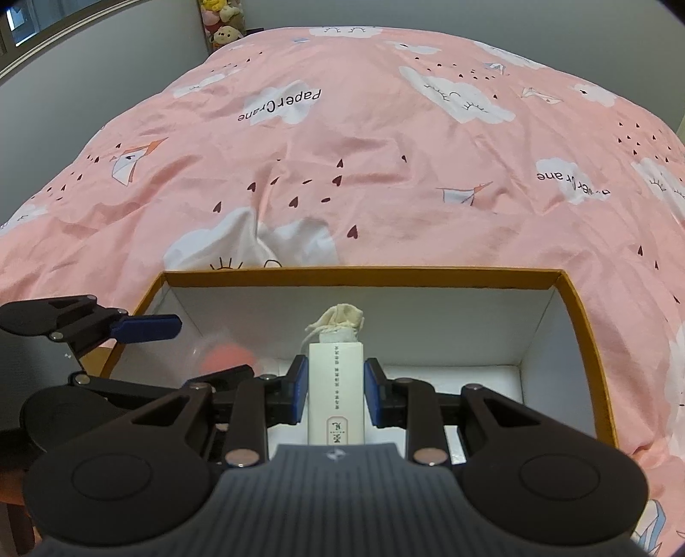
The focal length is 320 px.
**150 mm — is pixel (75, 280) closer than that to the camera? Return a boolean.**
false

**400 mm — is pixel (189, 283) closer than that to the camera? Return a boolean.**
true

**900 mm — is pixel (291, 152) closer than that to the camera? Return a boolean.**
true

**90 mm — is pixel (464, 300) closer than that to the camera? Return a boolean.**
false

**270 mm — is pixel (418, 67) closer than that to the camera? Return a boolean.**
false

**1000 mm — is pixel (501, 93) closer than that to the camera? Return a boolean.**
true

**How far is pixel (558, 408) from me, looking through this camera? Measure in millimetres.**
It's about 162 mm away.

**What's the spatial distance between pixel (189, 283) and pixel (558, 408)? Measure in millimetres.**
That's roughly 285 mm.

